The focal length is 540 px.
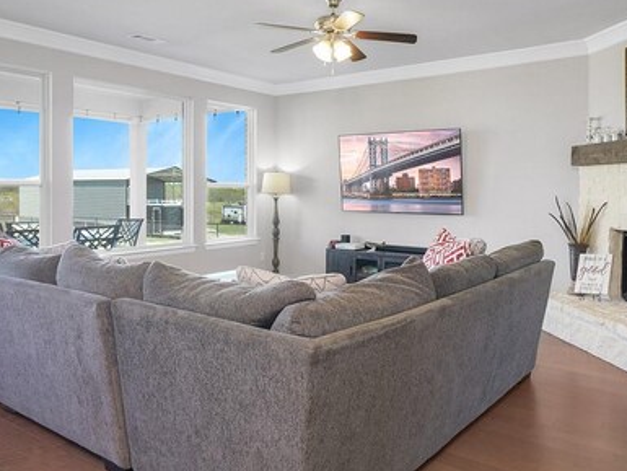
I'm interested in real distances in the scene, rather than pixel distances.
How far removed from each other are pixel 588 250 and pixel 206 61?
4.26 m

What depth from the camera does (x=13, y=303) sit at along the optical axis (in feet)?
9.42

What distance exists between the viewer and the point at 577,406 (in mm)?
3139

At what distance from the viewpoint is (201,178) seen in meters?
6.29

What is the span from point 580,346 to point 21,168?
201 inches

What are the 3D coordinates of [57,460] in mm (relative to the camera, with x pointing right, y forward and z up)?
(-1178, 2707, -1035)

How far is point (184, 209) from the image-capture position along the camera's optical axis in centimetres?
627

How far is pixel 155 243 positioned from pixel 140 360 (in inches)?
162

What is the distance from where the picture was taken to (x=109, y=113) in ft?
20.3

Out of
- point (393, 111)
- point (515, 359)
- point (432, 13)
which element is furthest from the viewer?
point (393, 111)

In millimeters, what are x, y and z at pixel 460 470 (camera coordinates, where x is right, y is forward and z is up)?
(667, 2501, -1053)

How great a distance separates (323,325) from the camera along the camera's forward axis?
187 cm

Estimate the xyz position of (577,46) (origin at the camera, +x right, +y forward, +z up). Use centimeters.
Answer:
(244, 476, 174)

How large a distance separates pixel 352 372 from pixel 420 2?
9.83ft

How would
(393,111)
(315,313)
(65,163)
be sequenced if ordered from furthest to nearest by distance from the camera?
(393,111), (65,163), (315,313)

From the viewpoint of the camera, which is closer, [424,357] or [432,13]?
[424,357]

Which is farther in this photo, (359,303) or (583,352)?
(583,352)

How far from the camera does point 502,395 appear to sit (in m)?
3.28

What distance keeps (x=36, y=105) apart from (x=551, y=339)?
515 centimetres

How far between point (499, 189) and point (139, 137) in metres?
4.07

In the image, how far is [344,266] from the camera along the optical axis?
6.29m

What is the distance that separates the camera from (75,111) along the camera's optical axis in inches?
232

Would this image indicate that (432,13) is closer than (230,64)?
Yes
